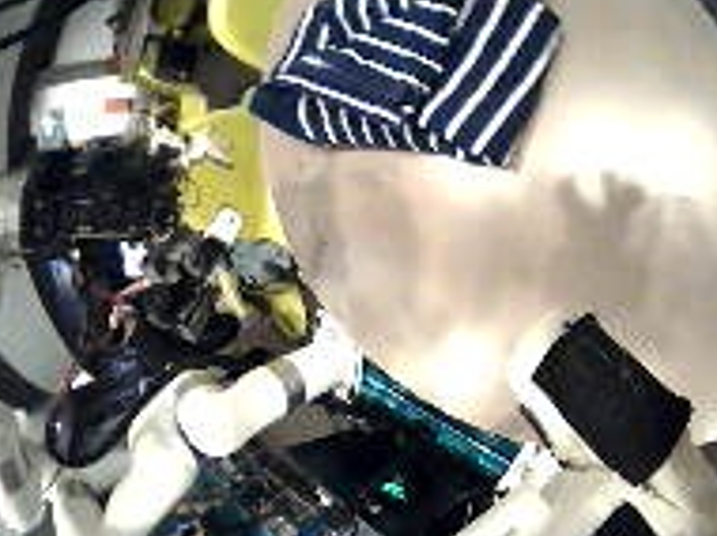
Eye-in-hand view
[request] The surface at (228, 81) vs the surface at (179, 296): how much deeper into the scene is the first, in mm? Just the number.
[reply] 1836
[request] The surface at (273, 281) vs the surface at (462, 88): how much deeper into the scene is the first, in mm? Just the number.
[reply] 1355
[request] The surface at (232, 334) vs the surface at (428, 435): how much deeper into the scene is the first, in mm? Just the number.
[reply] 1038
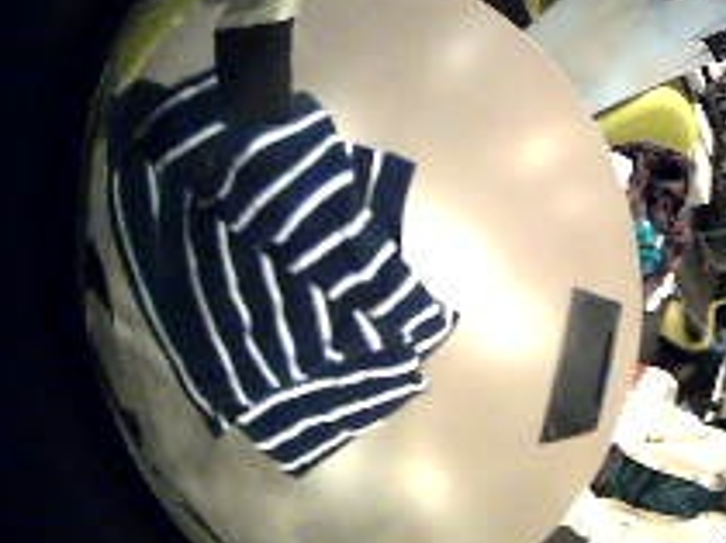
[request] The surface at (665, 63) vs the surface at (392, 164): how much deeper into the scene is the first, in mm? Just the number.
[reply] 44
[request] The surface at (561, 43) vs the surface at (530, 229): how much deeper into the scene is the first, in mm? Just the number.
[reply] 356
[request] The surface at (617, 458) vs the surface at (534, 195): how much deeper into the scene is the first, in mm? Just the number.
[reply] 171
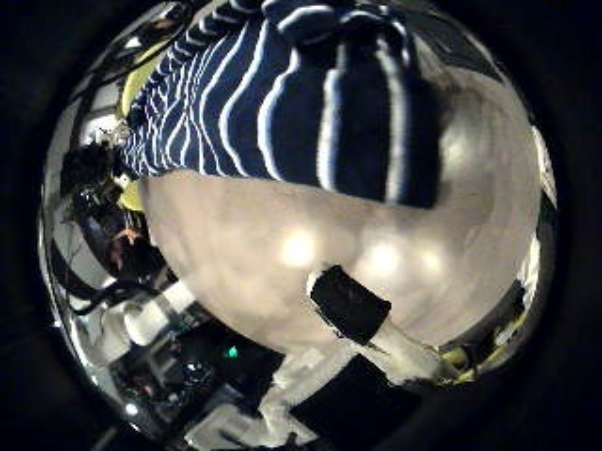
[request] The surface at (305, 348) vs the surface at (236, 153): how much deeper into the scene is the first, in mm? Just the number.
[reply] 99
[request] The surface at (247, 200) vs the surface at (412, 248): how much deeper into the scene is the first, in mm? Just the number.
[reply] 40
